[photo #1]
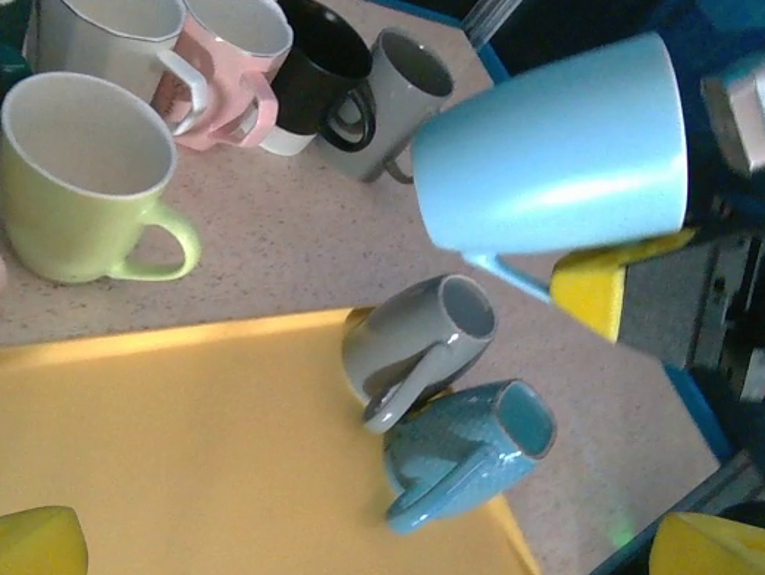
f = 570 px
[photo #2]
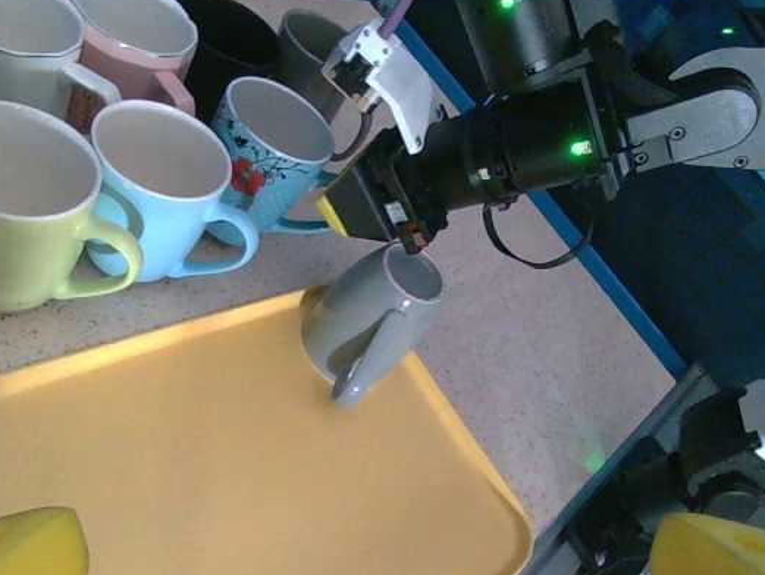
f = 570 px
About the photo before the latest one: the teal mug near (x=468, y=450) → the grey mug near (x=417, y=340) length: 0.078 m.
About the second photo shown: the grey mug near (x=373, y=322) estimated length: 0.117 m.
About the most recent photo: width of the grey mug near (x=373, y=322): 0.076 m.
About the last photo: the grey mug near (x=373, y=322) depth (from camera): 0.389 m.
